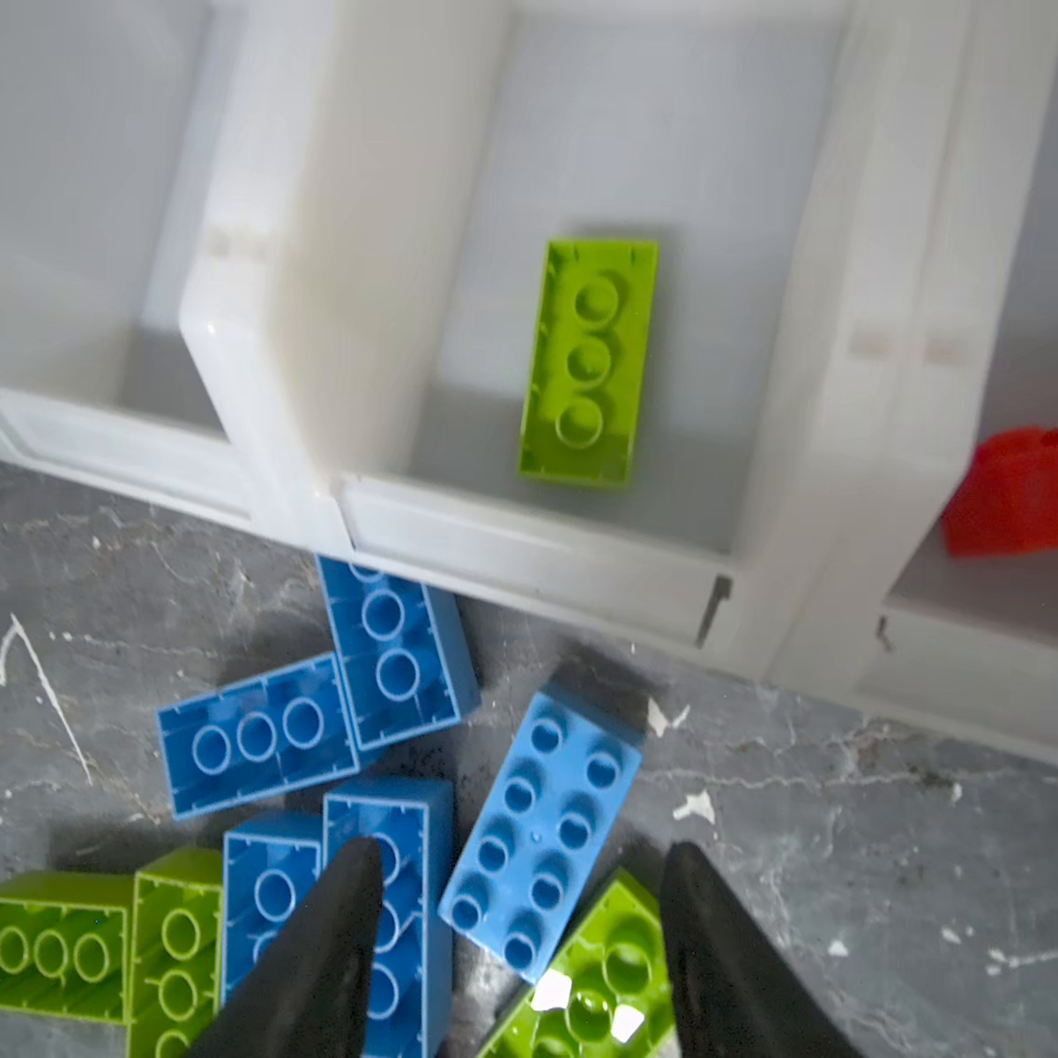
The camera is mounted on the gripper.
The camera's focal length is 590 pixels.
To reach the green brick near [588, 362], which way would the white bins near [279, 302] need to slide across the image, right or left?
Right.
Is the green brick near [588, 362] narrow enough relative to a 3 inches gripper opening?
Yes.
